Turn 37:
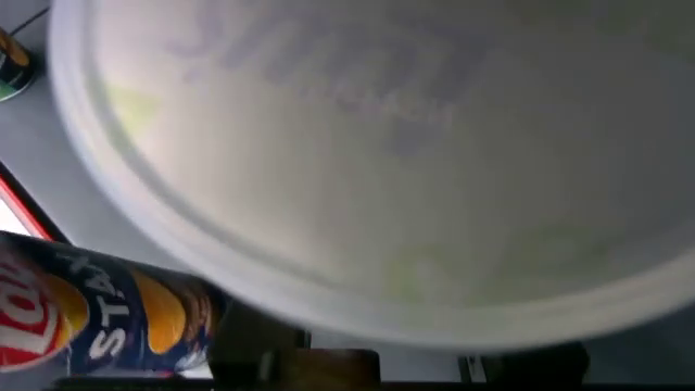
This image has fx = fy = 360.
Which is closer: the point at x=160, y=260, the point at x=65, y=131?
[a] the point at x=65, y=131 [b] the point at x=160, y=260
b
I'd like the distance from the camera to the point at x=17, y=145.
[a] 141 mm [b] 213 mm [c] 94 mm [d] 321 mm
d
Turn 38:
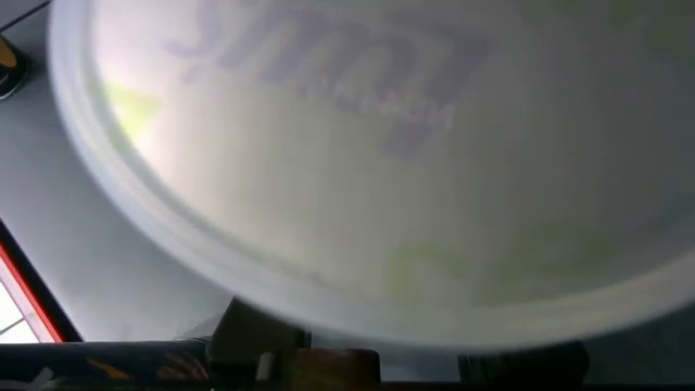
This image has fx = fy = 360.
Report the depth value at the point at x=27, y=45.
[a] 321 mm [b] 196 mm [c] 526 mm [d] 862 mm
a
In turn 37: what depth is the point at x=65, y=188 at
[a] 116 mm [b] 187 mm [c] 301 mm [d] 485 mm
c
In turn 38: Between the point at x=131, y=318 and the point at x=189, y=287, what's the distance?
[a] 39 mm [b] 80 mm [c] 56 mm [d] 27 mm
a
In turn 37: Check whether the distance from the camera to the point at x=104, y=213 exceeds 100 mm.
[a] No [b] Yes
b
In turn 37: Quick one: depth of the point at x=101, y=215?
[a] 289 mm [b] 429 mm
a
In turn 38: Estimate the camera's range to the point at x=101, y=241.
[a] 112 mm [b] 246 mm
b
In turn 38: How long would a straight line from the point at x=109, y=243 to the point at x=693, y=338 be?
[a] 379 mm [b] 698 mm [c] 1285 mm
a
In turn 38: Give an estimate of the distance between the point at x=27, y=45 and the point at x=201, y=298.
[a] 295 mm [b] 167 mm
a
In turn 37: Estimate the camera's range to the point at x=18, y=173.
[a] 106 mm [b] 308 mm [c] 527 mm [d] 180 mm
b
